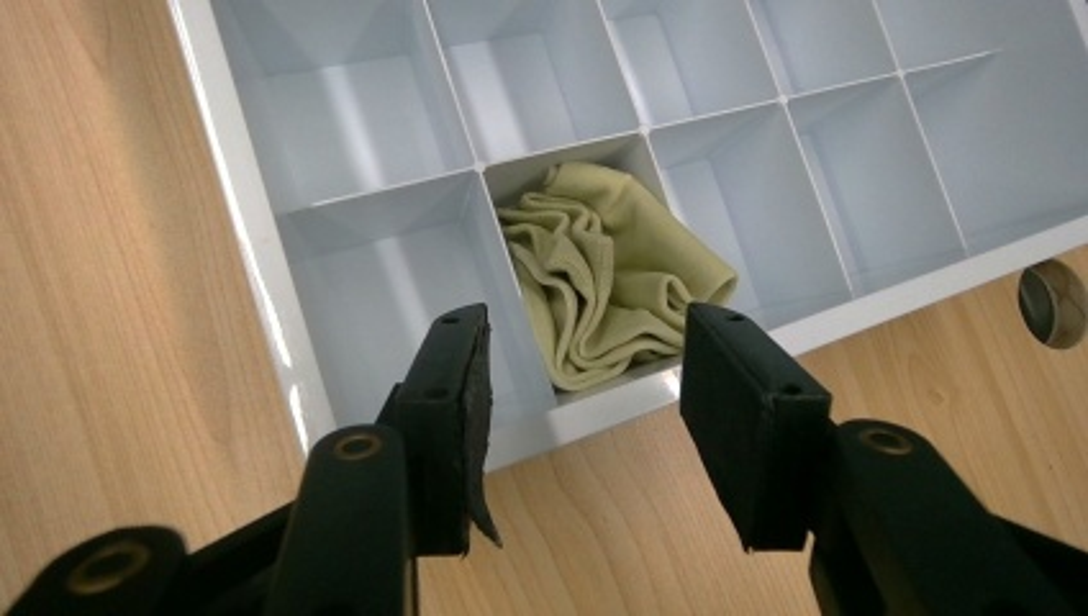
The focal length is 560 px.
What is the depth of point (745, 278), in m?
0.250
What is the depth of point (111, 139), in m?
0.201
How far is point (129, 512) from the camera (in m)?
0.187
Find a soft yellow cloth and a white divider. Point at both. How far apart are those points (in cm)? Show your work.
Soft yellow cloth: at (594, 250), depth ≈ 17.5 cm
White divider: at (694, 62), depth ≈ 24.7 cm
Difference across the image ≈ 10.4 cm
Depth difference = 24.7 - 17.5 = 7.2 cm
Straight-line distance = √(difference across the image² + depth difference²) = √(10.4² + 7.2²) = 12.6 cm
